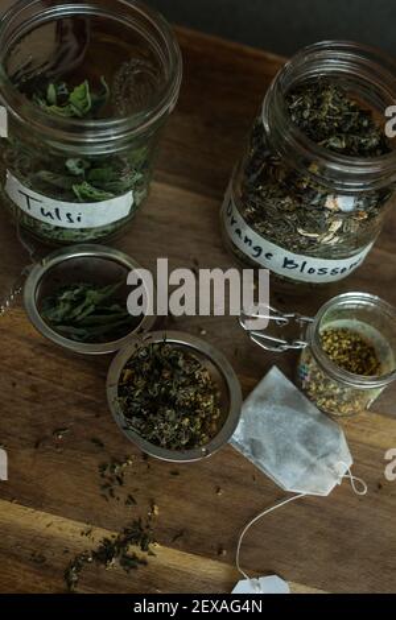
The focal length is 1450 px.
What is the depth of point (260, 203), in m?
0.775
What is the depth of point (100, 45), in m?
0.822
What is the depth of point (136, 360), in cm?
76.8
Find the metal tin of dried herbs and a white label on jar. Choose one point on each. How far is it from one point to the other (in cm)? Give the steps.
Metal tin of dried herbs: pixel (202, 367), depth ≈ 77.6 cm
White label on jar: pixel (284, 255), depth ≈ 78.7 cm
Gap across the image ≈ 7.5 cm
Depth gap = 78.7 - 77.6 = 1.1 cm
Straight-line distance = √(gap across the image² + depth gap²) = √(7.5² + 1.1²) = 7.6 cm
